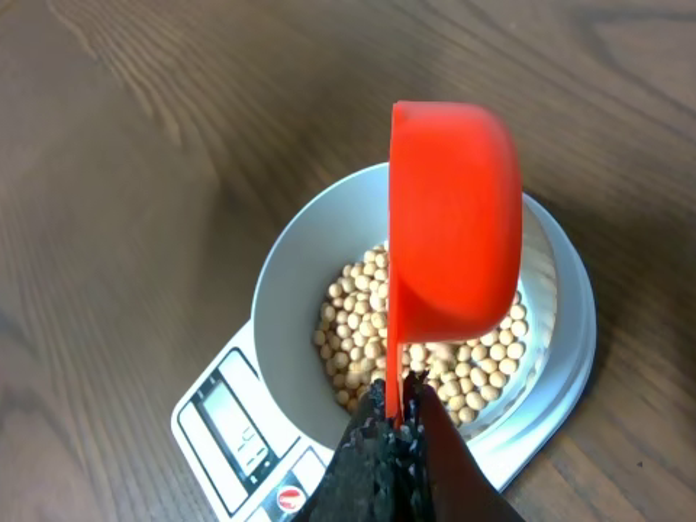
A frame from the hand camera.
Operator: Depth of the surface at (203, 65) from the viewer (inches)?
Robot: 17.5 in
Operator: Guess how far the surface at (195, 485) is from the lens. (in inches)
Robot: 10.5 in
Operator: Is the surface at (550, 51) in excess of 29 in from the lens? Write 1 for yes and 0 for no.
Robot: 0
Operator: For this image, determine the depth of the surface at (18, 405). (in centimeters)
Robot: 34.9 cm
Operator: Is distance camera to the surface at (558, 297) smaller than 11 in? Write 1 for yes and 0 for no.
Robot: 1
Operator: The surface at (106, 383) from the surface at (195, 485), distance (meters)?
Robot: 0.104 m
